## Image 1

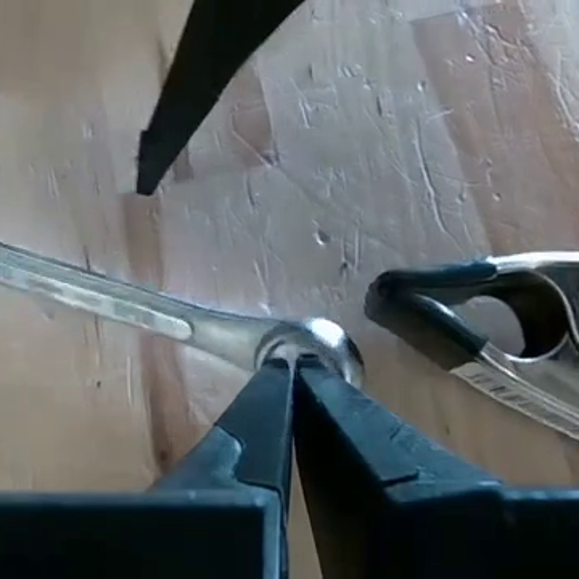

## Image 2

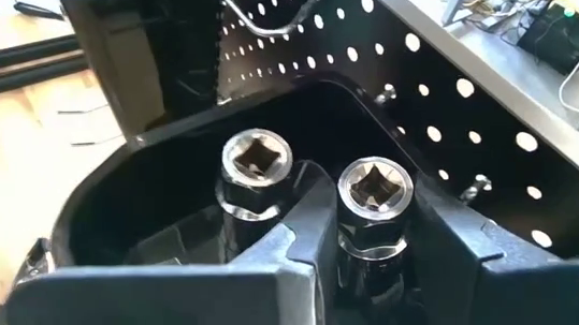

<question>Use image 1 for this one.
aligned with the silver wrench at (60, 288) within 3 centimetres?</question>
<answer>no</answer>
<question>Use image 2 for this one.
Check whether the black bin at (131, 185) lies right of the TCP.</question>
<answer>no</answer>
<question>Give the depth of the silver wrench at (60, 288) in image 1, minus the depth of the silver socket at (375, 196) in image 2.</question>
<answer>3.4 centimetres</answer>
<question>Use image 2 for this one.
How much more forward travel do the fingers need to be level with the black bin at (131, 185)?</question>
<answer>0.5 centimetres</answer>
